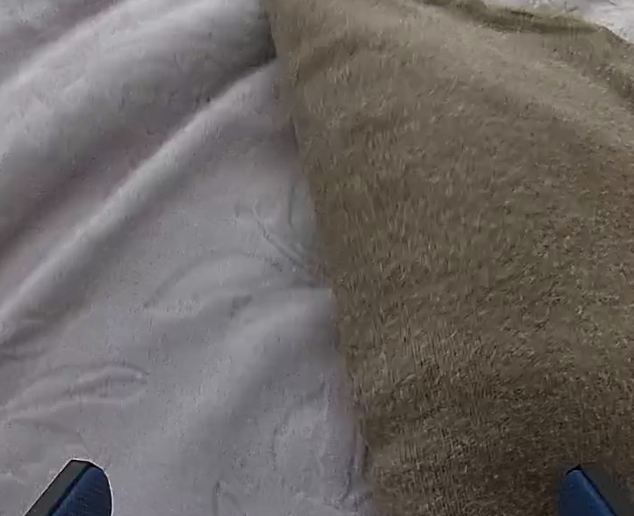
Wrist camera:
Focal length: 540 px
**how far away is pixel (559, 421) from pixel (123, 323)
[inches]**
4.8in

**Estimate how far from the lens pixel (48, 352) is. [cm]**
14.1cm

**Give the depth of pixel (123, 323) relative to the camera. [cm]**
15.2cm

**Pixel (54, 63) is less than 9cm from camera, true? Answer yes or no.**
no

